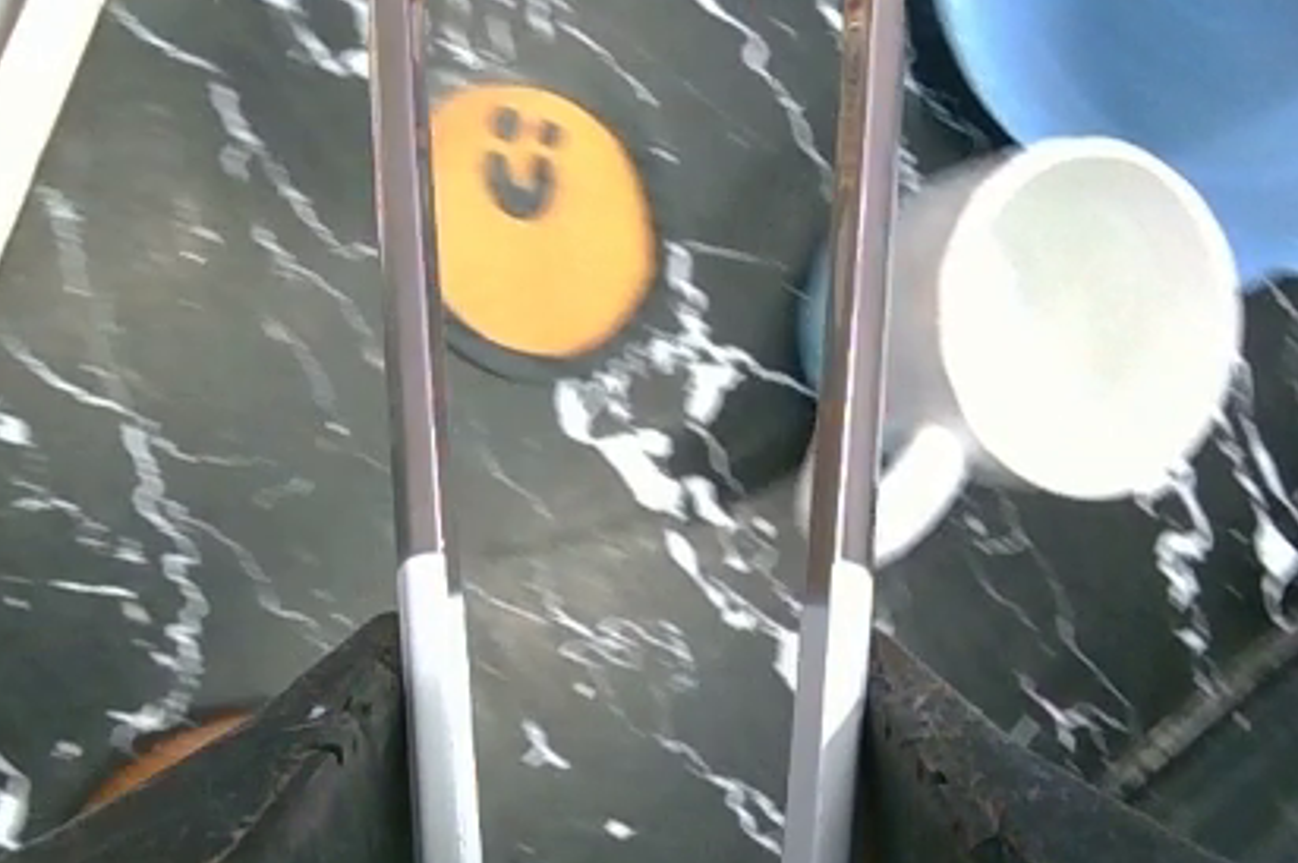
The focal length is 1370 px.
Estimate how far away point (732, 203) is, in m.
0.40
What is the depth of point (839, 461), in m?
0.14
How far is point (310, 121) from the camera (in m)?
0.35
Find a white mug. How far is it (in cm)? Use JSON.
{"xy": [1066, 310], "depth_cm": 38.1}
